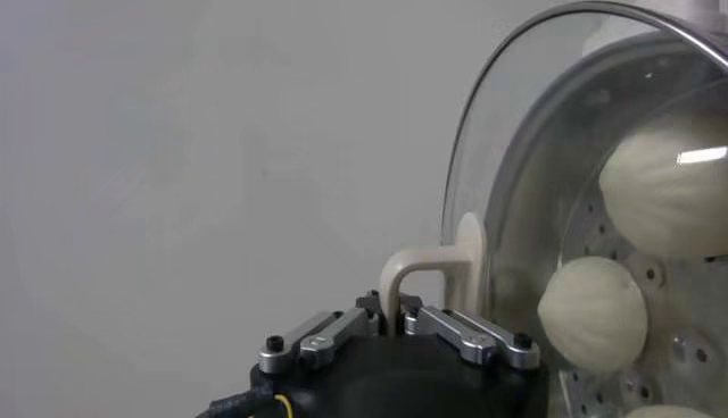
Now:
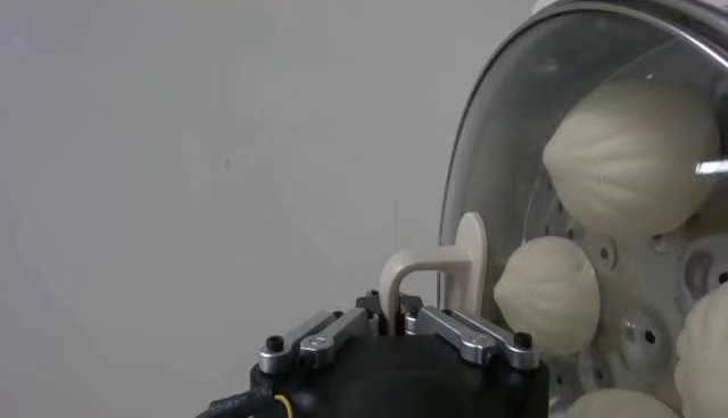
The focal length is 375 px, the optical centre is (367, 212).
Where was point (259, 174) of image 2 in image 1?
[293, 185]
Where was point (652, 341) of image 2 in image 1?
[704, 359]
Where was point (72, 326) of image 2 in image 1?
[102, 326]
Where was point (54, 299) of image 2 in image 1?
[87, 299]
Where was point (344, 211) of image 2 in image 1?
[373, 225]
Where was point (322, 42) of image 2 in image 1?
[359, 62]
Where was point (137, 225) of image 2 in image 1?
[172, 230]
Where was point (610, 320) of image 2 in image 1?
[657, 338]
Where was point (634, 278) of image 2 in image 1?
[684, 299]
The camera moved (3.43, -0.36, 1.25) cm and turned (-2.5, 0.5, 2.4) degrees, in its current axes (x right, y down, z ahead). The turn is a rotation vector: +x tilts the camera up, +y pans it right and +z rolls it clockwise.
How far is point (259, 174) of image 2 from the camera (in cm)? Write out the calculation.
Same point in image 1: (293, 185)
Lens distortion: small
With the camera's turn undone = (293, 185) rotated by (2.5, -0.5, -2.4) degrees = (288, 172)
Disparity in x = 288 − 259 = 29 px
Pixels from centre = 288 − 367 = -79 px
Depth = (focal length × move right − pixels from centre × move ahead) ÷ disparity = (375 × 3.43 − (-79) × 1.25) ÷ 29 = (1286.25 − (-98.75)) ÷ 29 = 1385 ÷ 29 = 47.8 cm
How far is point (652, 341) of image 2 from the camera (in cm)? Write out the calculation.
Same point in image 1: (704, 359)
Lens distortion: small
With the camera's turn undone = (704, 359) rotated by (2.5, -0.5, -2.4) degrees = (699, 326)
Disparity in x = 699 − 652 = 47 px
Pixels from centre = 699 − 367 = 332 px
Depth = (focal length × move right − pixels from centre × move ahead) ÷ disparity = (375 × 3.43 − 332 × 1.25) ÷ 47 = (1286.25 − 415) ÷ 47 = 871.25 ÷ 47 = 18.5 cm
